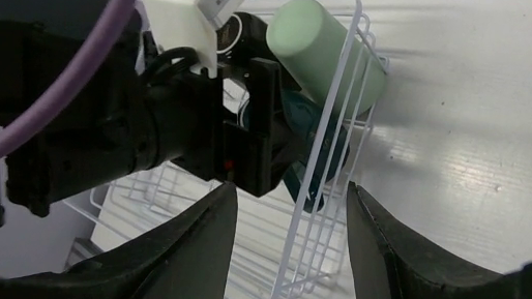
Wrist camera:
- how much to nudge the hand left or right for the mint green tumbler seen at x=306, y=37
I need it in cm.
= right: 0.6
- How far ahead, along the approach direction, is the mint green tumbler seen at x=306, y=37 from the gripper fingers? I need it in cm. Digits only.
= 21.6
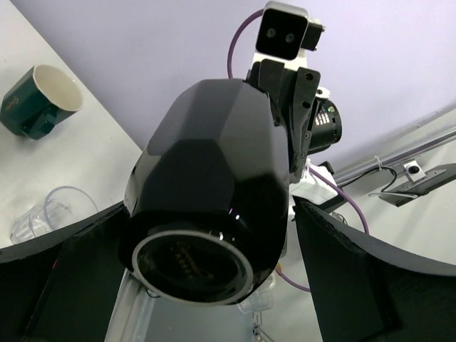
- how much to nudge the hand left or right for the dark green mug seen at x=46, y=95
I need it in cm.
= left: 26.0
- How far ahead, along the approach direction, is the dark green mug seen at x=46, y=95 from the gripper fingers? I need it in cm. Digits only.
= 25.7
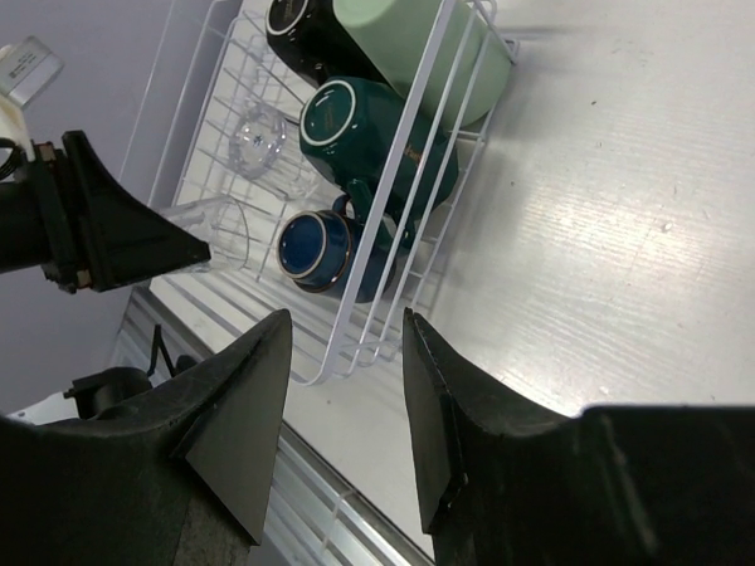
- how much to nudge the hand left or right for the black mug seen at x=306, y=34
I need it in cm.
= left: 4.0
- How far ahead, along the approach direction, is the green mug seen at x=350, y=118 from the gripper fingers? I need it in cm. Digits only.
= 19.0
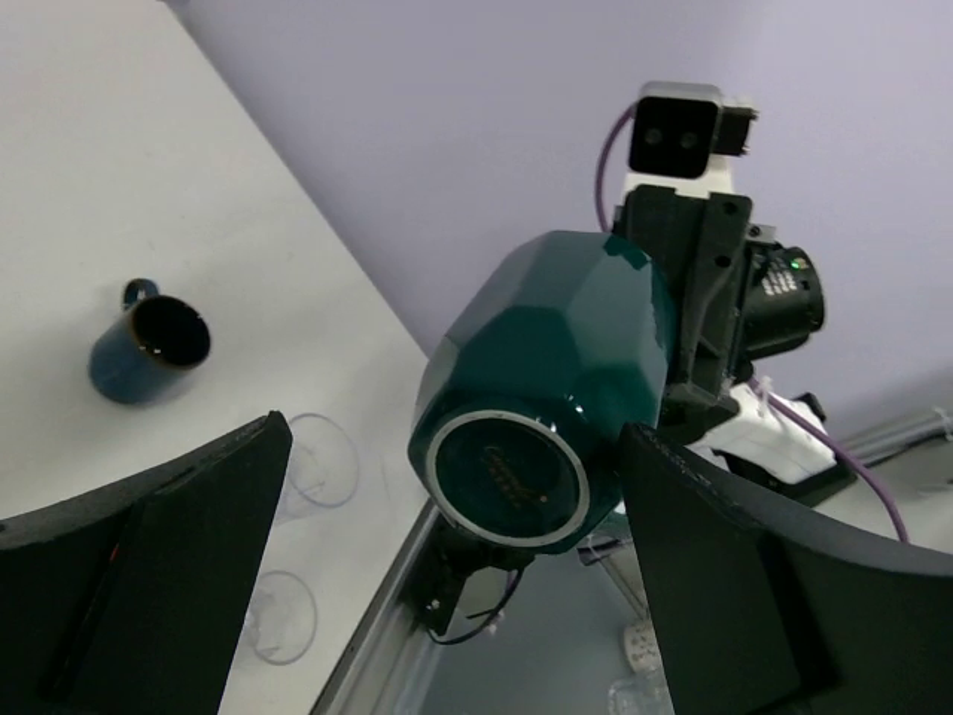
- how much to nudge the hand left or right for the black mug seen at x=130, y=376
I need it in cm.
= left: 25.2
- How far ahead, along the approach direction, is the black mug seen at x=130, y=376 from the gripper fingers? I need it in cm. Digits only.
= 18.0
